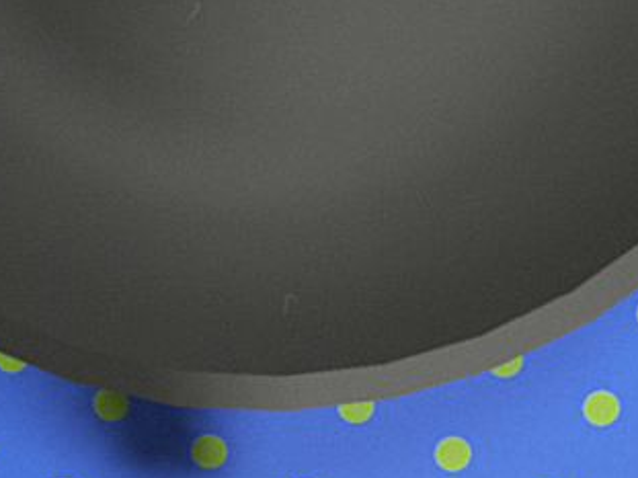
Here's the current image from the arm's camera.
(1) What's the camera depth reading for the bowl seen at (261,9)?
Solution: about 11.9 cm
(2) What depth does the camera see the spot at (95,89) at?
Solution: about 12.0 cm
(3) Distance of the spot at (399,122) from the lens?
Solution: about 12.0 cm
